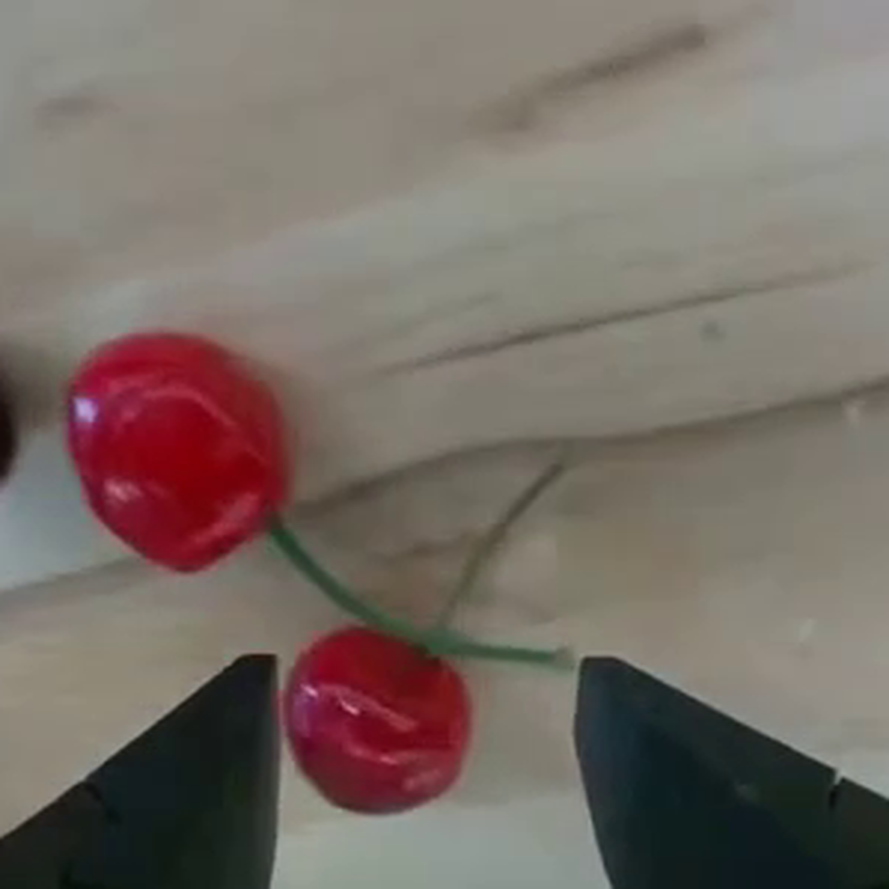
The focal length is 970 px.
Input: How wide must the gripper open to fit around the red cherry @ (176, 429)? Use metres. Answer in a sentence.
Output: For the red cherry @ (176, 429), the width is 0.025 metres.
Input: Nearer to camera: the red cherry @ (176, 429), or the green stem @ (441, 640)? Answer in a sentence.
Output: In this photo, of the red cherry @ (176, 429) and the green stem @ (441, 640), the one closer to the camera is the red cherry.
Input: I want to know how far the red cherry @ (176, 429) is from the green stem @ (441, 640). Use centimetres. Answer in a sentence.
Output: Measured in 3D, the distance from the red cherry @ (176, 429) to the green stem @ (441, 640) is 5.1 centimetres.
